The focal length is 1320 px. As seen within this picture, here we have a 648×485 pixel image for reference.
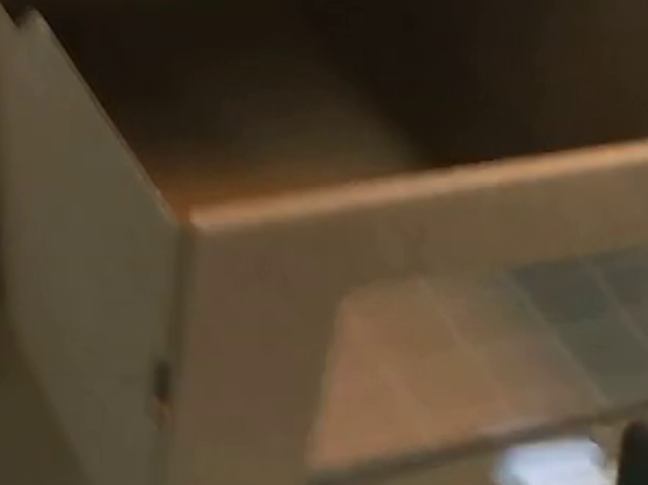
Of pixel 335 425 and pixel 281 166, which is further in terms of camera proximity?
pixel 281 166

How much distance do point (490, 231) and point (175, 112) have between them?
0.296m

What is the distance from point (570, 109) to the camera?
0.548 metres

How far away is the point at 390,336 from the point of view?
0.361m

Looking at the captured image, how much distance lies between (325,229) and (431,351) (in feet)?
0.263

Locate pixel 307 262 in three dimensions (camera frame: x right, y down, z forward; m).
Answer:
(-0.004, 0.005, 0.309)

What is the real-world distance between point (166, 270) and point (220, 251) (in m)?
0.013

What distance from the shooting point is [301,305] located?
1.038ft

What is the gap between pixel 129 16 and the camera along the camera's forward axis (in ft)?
2.255

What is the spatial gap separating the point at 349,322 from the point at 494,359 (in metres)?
0.056

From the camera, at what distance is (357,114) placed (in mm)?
621

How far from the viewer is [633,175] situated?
13.79 inches

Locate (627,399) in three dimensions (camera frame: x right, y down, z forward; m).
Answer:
(0.095, 0.049, 0.425)

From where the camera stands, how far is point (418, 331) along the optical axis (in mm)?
366

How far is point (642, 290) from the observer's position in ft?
1.317

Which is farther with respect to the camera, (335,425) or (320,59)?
(320,59)

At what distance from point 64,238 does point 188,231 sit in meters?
0.079

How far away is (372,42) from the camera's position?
664mm

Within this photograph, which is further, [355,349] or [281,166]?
[281,166]

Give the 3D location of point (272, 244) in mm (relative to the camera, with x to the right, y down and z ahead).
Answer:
(-12, 1, 299)

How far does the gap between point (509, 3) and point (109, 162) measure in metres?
0.302
